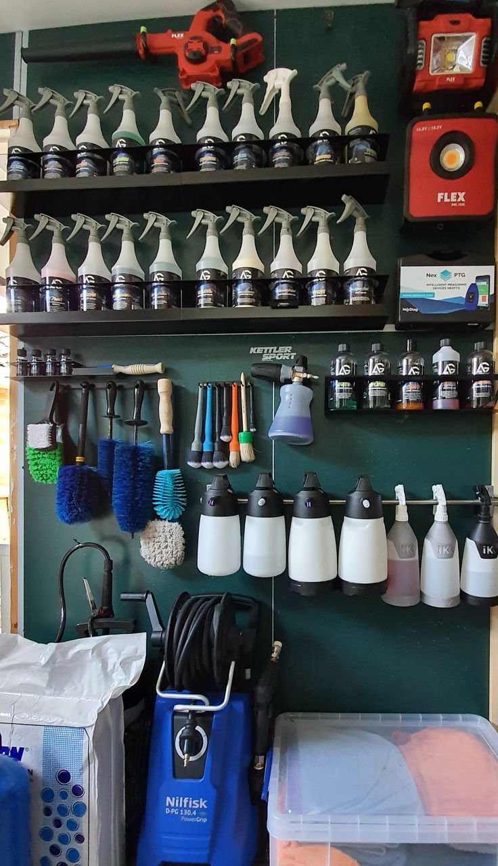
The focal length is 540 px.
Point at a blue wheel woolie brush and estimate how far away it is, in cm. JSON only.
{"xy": [133, 474], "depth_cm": 145.5}
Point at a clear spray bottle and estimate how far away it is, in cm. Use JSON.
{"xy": [283, 261], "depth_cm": 142.2}
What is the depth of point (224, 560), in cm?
138.5
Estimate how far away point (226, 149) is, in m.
1.44
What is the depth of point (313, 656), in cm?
150.8
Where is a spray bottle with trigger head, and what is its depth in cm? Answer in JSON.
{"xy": [358, 258], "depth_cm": 140.1}
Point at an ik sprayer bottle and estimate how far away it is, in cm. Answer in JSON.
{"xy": [312, 540], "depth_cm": 135.0}
